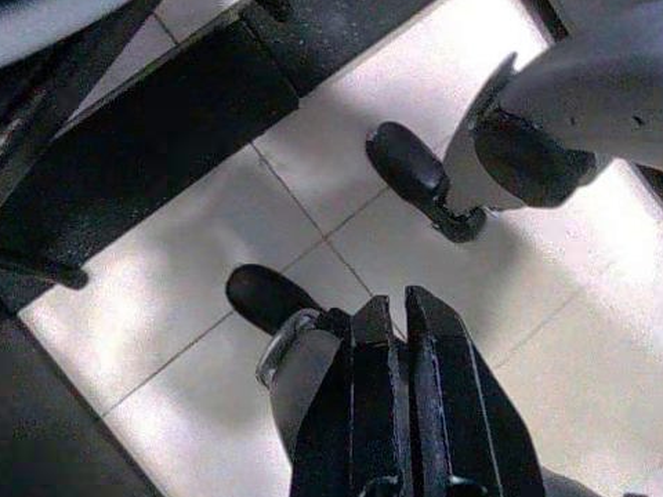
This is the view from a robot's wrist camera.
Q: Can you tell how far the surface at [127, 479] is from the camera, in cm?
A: 63.3 centimetres
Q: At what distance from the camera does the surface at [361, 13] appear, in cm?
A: 68.3 centimetres
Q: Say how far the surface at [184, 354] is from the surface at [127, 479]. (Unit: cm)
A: 15.0 centimetres
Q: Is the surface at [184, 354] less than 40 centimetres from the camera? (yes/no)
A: No
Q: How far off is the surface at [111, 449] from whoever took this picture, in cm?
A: 64.7 centimetres
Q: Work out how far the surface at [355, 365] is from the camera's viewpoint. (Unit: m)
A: 0.087 metres
